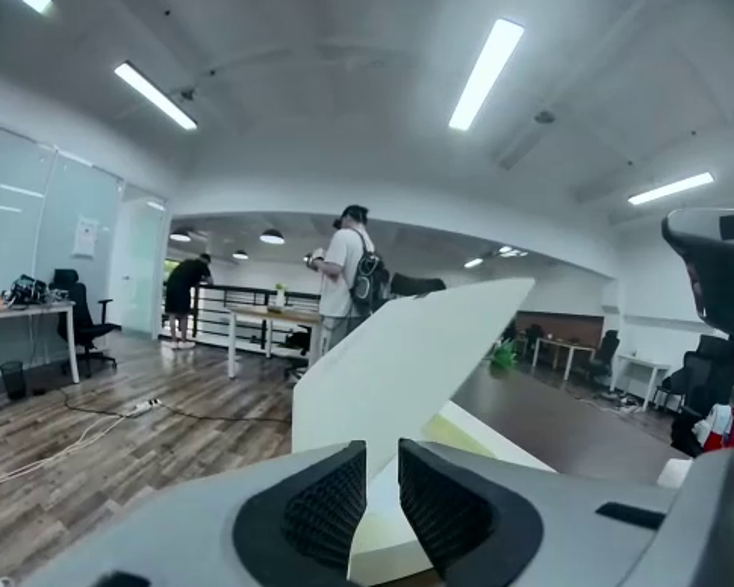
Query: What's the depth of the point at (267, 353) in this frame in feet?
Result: 10.0
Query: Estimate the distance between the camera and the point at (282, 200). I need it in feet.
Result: 10.6
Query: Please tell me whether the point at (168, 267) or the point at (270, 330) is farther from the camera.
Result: point at (168, 267)
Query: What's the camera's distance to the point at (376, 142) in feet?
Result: 10.5
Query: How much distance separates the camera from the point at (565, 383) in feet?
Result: 10.5
